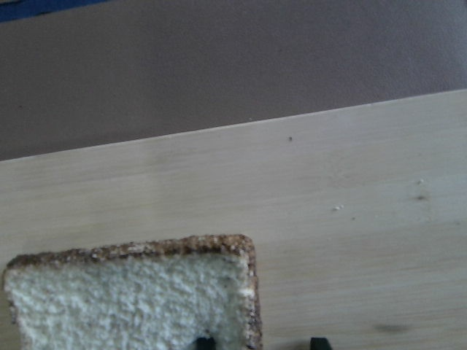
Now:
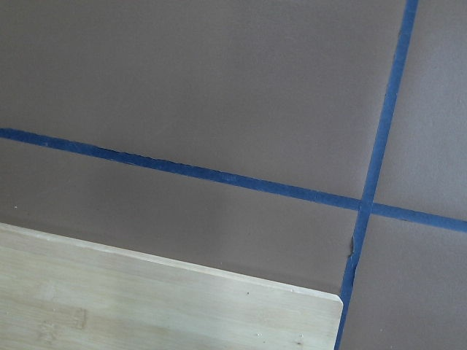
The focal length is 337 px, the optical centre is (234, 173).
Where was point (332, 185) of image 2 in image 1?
out of view
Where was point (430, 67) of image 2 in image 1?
out of view
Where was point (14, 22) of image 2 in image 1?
out of view
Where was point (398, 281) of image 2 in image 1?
out of view
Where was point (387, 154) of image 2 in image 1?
out of view
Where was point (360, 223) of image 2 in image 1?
out of view
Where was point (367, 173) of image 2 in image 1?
out of view
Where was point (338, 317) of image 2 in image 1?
out of view
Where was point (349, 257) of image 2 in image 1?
out of view
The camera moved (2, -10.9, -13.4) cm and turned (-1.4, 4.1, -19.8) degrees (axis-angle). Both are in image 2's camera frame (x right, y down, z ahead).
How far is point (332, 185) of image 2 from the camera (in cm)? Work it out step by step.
Same point in image 1: out of view, so can't triangulate
Estimated depth ≈ 29.8 cm
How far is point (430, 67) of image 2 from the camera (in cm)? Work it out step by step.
Same point in image 1: out of view, so can't triangulate
Estimated depth ≈ 29.2 cm
